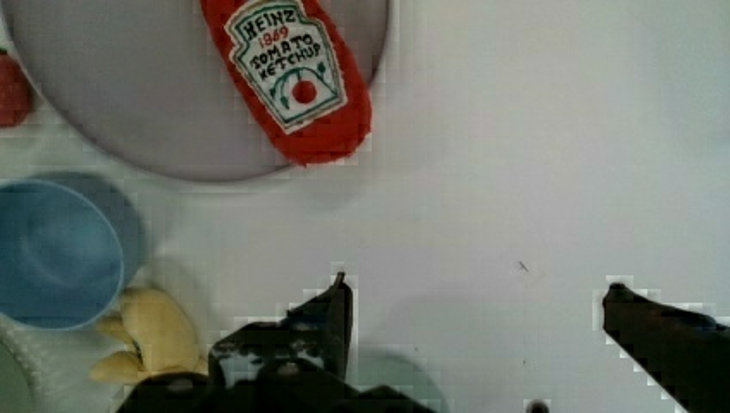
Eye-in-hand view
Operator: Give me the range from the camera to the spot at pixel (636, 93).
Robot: 387 mm
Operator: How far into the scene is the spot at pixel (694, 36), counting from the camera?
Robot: 389 mm
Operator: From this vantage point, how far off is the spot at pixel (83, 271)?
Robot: 371 mm
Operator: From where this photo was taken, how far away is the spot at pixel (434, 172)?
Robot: 380 mm
